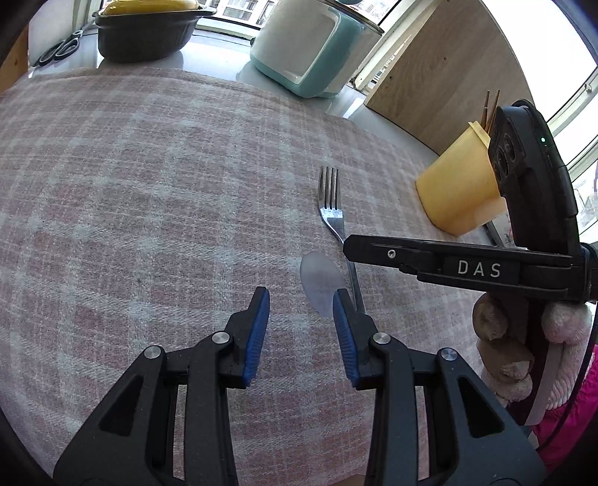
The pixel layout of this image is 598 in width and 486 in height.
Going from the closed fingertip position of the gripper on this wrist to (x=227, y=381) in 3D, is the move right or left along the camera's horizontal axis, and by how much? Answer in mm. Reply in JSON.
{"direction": "left", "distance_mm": 24}

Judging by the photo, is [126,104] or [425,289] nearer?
[126,104]

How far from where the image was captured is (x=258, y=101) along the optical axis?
0.228 meters

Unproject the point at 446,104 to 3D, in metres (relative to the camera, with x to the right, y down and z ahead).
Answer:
(0.341, -0.305, 0.391)

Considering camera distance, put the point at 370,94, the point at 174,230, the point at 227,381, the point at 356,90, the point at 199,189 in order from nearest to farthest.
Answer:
the point at 227,381 < the point at 174,230 < the point at 199,189 < the point at 370,94 < the point at 356,90

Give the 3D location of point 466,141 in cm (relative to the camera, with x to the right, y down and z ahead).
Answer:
(21.8, -12.4, 22.4)

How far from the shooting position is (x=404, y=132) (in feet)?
1.457

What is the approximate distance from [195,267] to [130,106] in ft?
0.560

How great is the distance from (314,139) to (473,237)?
37.3cm

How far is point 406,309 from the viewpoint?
7.39 inches

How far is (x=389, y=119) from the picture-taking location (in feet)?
1.408

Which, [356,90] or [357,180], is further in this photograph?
[356,90]

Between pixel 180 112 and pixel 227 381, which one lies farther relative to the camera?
pixel 180 112

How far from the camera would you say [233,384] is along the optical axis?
63 mm

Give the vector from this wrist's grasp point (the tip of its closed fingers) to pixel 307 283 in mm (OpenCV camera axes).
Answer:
(5, -2, 23)

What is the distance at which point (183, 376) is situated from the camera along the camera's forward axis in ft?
0.202

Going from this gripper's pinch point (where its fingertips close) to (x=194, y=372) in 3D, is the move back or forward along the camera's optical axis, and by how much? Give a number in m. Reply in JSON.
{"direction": "back", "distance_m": 0.074}

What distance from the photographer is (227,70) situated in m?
0.243

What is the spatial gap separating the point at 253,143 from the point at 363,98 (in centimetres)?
37.3

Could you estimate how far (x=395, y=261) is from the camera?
0.405 feet

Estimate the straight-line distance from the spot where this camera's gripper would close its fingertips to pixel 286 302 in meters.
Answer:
0.015

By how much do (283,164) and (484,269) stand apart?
0.565 feet

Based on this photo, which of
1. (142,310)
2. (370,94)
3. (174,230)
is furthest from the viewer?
(370,94)

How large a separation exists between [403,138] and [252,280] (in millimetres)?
436

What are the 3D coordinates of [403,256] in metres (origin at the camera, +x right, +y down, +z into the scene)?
(0.056, 0.011, 0.117)

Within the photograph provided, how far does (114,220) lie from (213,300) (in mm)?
80

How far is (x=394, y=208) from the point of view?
0.826 feet
